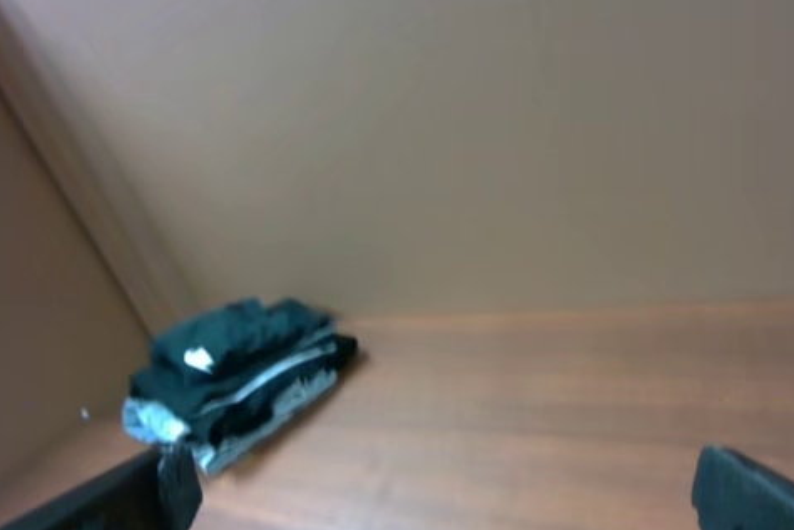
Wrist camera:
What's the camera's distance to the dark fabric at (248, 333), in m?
0.707
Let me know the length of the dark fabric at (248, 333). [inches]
9.8
